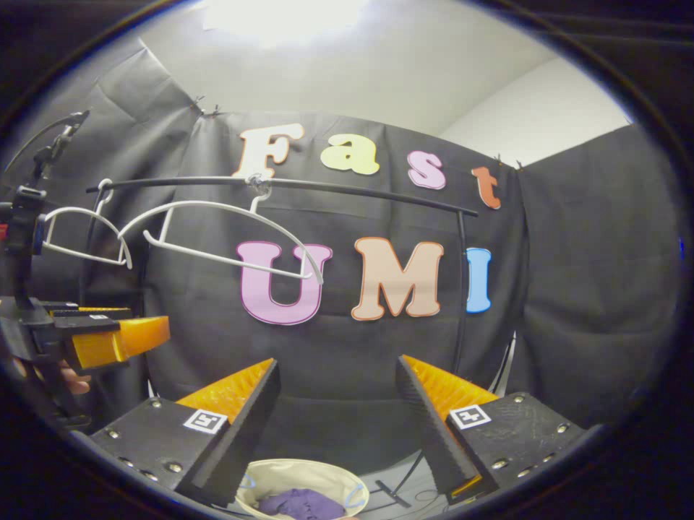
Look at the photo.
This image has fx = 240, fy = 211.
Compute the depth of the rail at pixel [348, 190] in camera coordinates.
I'd say 420 mm.
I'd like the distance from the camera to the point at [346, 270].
Depth: 734 mm.
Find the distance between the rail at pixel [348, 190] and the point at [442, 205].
Looks like 222 mm.
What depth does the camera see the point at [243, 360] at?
Looks like 619 mm.
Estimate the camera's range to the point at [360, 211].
Depth: 782 mm.
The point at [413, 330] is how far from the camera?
Somewhere near 752 mm.
